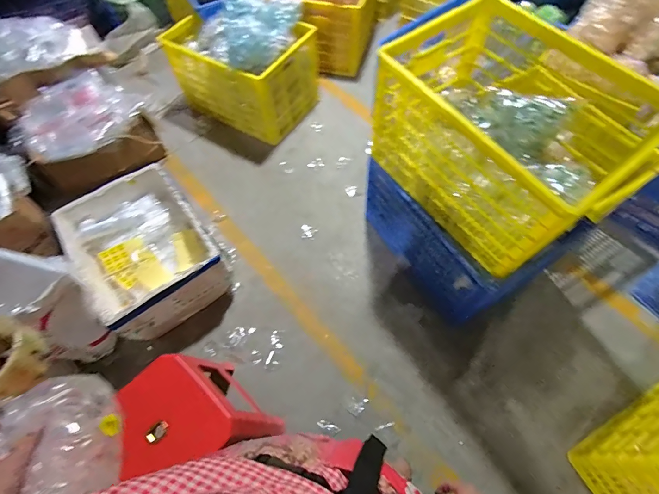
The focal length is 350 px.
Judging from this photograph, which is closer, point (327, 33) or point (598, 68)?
point (598, 68)

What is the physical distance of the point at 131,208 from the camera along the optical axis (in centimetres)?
135.6

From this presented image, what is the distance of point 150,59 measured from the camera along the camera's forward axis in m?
2.000

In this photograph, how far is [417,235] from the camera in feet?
4.151

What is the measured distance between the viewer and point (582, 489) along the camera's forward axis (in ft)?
3.522

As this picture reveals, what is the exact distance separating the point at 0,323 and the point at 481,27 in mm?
1439

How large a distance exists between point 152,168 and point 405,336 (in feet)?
4.004

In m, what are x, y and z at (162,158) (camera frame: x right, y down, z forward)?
(-0.780, -0.411, 1.637)

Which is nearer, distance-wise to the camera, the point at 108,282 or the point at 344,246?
the point at 108,282

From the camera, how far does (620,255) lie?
141.6 centimetres

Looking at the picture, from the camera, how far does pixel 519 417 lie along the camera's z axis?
116.9 cm

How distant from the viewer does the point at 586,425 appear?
1163 mm

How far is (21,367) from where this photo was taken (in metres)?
0.638

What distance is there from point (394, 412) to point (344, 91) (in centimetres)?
155.0

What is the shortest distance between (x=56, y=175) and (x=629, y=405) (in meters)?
2.247

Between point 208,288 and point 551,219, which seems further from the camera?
point 208,288

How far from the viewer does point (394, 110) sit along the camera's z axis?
1.101 metres

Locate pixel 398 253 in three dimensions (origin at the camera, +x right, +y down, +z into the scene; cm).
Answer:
(27.5, 2.7, 139.4)

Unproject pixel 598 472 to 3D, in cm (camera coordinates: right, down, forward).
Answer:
(78.5, 66.0, 102.4)

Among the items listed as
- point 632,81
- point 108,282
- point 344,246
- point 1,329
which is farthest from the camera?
point 344,246

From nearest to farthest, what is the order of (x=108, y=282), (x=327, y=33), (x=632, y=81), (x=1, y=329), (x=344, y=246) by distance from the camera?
(x=1, y=329) < (x=632, y=81) < (x=108, y=282) < (x=344, y=246) < (x=327, y=33)

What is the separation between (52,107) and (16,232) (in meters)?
0.637

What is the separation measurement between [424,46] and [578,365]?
1222 mm
